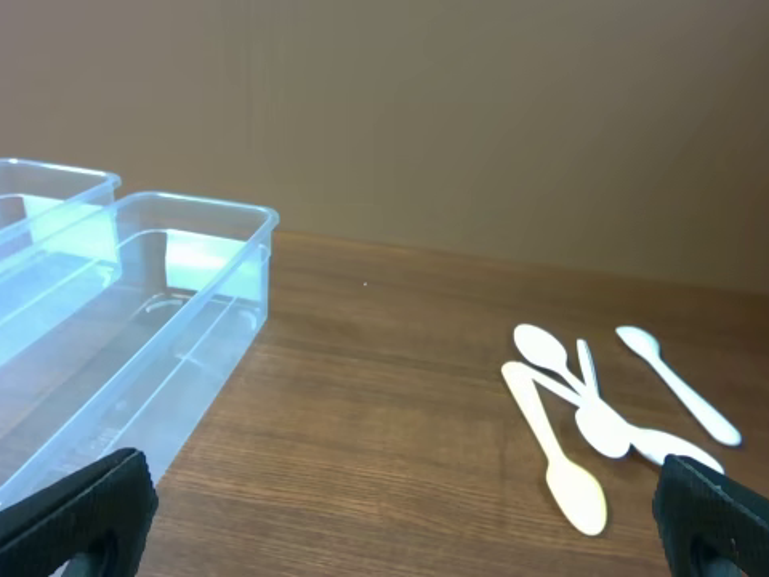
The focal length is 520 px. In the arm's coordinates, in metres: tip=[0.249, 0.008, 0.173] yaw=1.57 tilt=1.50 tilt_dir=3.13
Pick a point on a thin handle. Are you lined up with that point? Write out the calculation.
Thin handle: pixel (716, 423)
Where the gripper would land, going straight down: below the picture
Offset right in the picture ≈ 0.263 m
Offset up in the picture ≈ 0.233 m
Picture right, in the arm's axes = (cos(yaw), sin(yaw)) = (cos(1.57), sin(1.57)) = (0.001, 1.000)
Picture up, in the arm's axes = (-sin(yaw), cos(yaw)) = (-1.000, 0.001)
Move = offset right · picture right + offset up · picture up = 0.263 · (0.001, 1.000) + 0.233 · (-1.000, 0.001) = (-0.233, 0.263) m
New position = tip + move = (0.249, 0.008) + (-0.233, 0.263) = (0.016, 0.271) m
Distance to move = √((-0.233)² + 0.263²) = 0.351 m
Lined up (within 0.02 m)? 0.351 ≥ 0.02, so no
